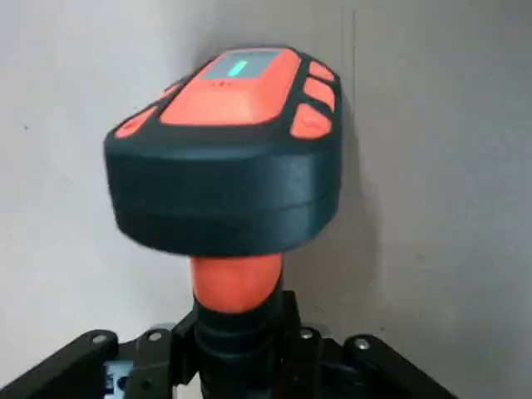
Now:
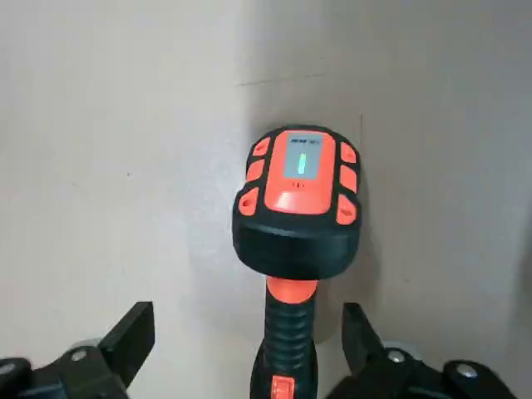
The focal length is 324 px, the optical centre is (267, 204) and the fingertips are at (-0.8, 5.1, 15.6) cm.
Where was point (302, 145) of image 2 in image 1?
[245, 56]
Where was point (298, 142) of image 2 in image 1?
[242, 55]
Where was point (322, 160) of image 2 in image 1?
[273, 66]
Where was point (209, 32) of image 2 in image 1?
out of view
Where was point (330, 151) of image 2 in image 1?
[290, 62]
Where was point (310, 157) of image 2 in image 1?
[254, 63]
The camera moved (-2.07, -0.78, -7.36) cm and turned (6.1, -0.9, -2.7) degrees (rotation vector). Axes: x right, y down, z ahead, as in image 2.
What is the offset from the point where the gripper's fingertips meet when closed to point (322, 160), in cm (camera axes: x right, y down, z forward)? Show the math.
In image 1: (273, 66)
Lens distortion: small
With the camera's turn undone = (273, 66) rotated by (-6.1, 0.9, 2.7) degrees = (283, 106)
Parallax in y = 106 - 160 = -54 px
Pixels from centre = 106 - 204 = -98 px
Depth = (focal length · move down - pixels from centre · move ahead) / parallax = (324 · (-0.78) - (-98) · (-7.36)) / (-54) = (-252.72 - 721.28) / (-54) = -974 / (-54) = 18.0 cm
Right of the camera = (x - centre x) · depth / focal length = (322 - 267) · 18.0 / 324 = 3.1 cm
Down from the camera = (y - centre y) · depth / focal length = (160 - 204) · 18.0 / 324 = -2.4 cm
From the fingertips = (right, down, depth) - fingertips = (3.1, -2.4, 18.0) - (-0.8, 5.1, 15.6) = (3.9, -7.5, 2.4) cm
If I closed now, would that point be between the fingertips? no
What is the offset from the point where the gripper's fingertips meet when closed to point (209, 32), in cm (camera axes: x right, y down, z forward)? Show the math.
In image 1: out of view, so can't triangulate
Depth ≈ 21.9 cm
Right of the camera = (x - centre x) · depth / focal length = (209 - 267) · 21.9 / 324 = -3.9 cm
Down from the camera = (y - centre y) · depth / focal length = (32 - 204) · 21.9 / 324 = -11.6 cm
From the fingertips = (right, down, depth) - fingertips = (-3.9, -11.6, 21.9) - (-0.8, 5.1, 15.6) = (-3.1, -16.7, 6.3) cm
If I closed now, would that point be between the fingertips? no
